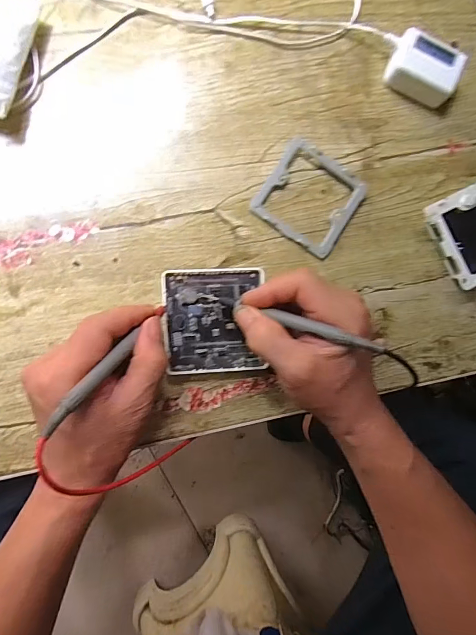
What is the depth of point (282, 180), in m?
0.333
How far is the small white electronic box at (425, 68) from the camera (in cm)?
35.0
